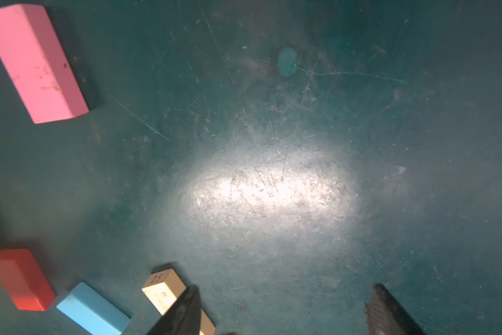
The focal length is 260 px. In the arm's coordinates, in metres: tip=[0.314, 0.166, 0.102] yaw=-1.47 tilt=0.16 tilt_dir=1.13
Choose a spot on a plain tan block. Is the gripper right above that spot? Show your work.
Plain tan block: pixel (162, 288)
Spot straight below the gripper: (295, 180)
Error right in the image ~ -0.106 m
Error up in the image ~ -0.095 m
Image right, in the arm's axes = (cos(yaw), sin(yaw)) = (cos(-1.47), sin(-1.47)) = (0.101, -0.995)
Image up, in the arm's axes = (-sin(yaw), cos(yaw)) = (0.995, 0.101)
Move = error right * image right + error up * image up = -0.106 * (0.101, -0.995) + (-0.095) * (0.995, 0.101) = (-0.105, 0.096) m
Goal = tip + move = (0.314, 0.166) + (-0.105, 0.096) = (0.209, 0.262) m
Distance to move = sqrt((-0.105)**2 + 0.096**2) = 0.142 m
Lined up (within 0.02 m)? 0.142 >= 0.02, so no
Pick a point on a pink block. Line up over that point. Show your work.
Pink block: pixel (18, 26)
Spot straight below the gripper: (295, 180)
Error right in the image ~ -0.156 m
Error up in the image ~ 0.090 m
Image right, in the arm's axes = (cos(yaw), sin(yaw)) = (cos(-1.47), sin(-1.47)) = (0.101, -0.995)
Image up, in the arm's axes = (-sin(yaw), cos(yaw)) = (0.995, 0.101)
Move = error right * image right + error up * image up = -0.156 * (0.101, -0.995) + 0.090 * (0.995, 0.101) = (0.074, 0.164) m
Goal = tip + move = (0.314, 0.166) + (0.074, 0.164) = (0.388, 0.330) m
Distance to move = sqrt(0.074**2 + 0.164**2) = 0.180 m
Lined up already (within 0.02 m)? 0.180 >= 0.02, so no
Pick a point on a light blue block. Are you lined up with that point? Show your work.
Light blue block: pixel (85, 306)
Spot straight below the gripper: (295, 180)
Error right in the image ~ -0.188 m
Error up in the image ~ -0.127 m
Image right, in the arm's axes = (cos(yaw), sin(yaw)) = (cos(-1.47), sin(-1.47)) = (0.101, -0.995)
Image up, in the arm's axes = (-sin(yaw), cos(yaw)) = (0.995, 0.101)
Move = error right * image right + error up * image up = -0.188 * (0.101, -0.995) + (-0.127) * (0.995, 0.101) = (-0.145, 0.174) m
Goal = tip + move = (0.314, 0.166) + (-0.145, 0.174) = (0.169, 0.340) m
Distance to move = sqrt((-0.145)**2 + 0.174**2) = 0.226 m
Lined up (within 0.02 m)? 0.226 >= 0.02, so no
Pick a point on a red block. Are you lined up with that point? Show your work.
Red block: pixel (13, 265)
Spot straight below the gripper: (295, 180)
Error right in the image ~ -0.241 m
Error up in the image ~ -0.085 m
Image right, in the arm's axes = (cos(yaw), sin(yaw)) = (cos(-1.47), sin(-1.47)) = (0.101, -0.995)
Image up, in the arm's axes = (-sin(yaw), cos(yaw)) = (0.995, 0.101)
Move = error right * image right + error up * image up = -0.241 * (0.101, -0.995) + (-0.085) * (0.995, 0.101) = (-0.109, 0.231) m
Goal = tip + move = (0.314, 0.166) + (-0.109, 0.231) = (0.205, 0.397) m
Distance to move = sqrt((-0.109)**2 + 0.231**2) = 0.255 m
Lined up (within 0.02 m)? 0.255 >= 0.02, so no
